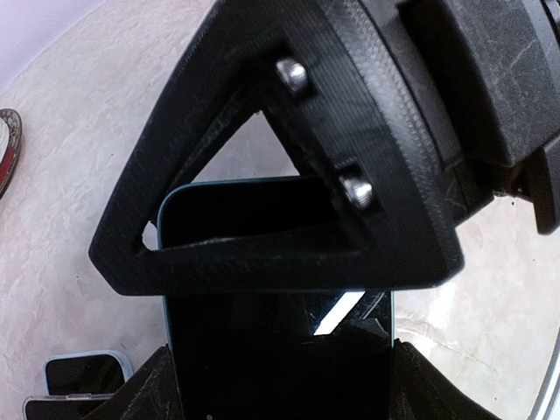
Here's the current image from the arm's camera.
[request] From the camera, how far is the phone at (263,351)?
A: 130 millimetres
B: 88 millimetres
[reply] B
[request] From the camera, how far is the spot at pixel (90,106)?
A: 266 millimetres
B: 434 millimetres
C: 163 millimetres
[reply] A
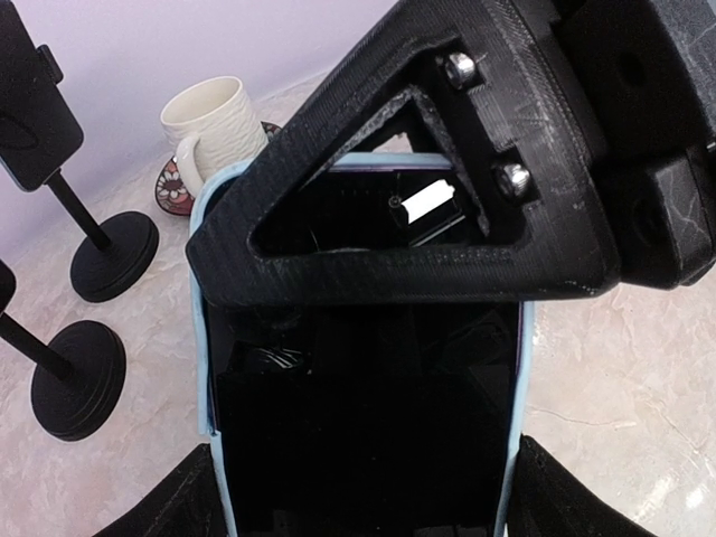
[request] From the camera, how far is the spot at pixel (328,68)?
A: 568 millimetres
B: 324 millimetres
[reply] A
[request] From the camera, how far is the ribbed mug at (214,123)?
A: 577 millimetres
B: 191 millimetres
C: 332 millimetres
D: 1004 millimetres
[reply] C
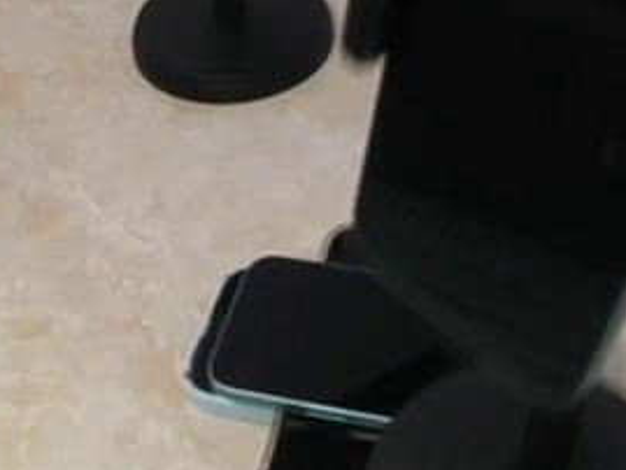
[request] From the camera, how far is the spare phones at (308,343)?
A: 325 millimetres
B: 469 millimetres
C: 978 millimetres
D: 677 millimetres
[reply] B
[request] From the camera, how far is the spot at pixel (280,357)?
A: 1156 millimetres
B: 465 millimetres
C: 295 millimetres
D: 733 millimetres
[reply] B
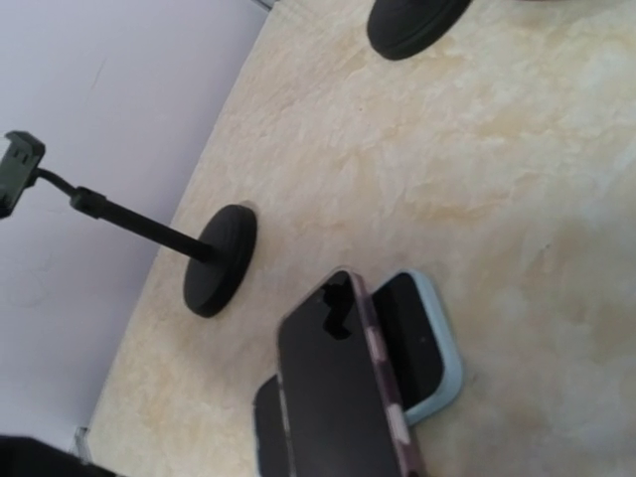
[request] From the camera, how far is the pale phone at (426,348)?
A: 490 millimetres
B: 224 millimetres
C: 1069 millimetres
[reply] B
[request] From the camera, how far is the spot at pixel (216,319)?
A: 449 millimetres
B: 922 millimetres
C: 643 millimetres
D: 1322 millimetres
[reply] A
